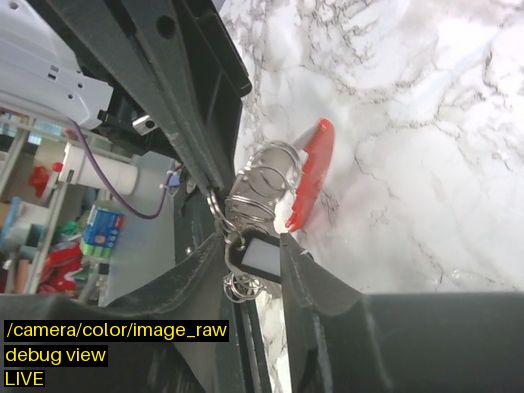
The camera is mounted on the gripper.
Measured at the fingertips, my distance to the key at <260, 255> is 10 mm.
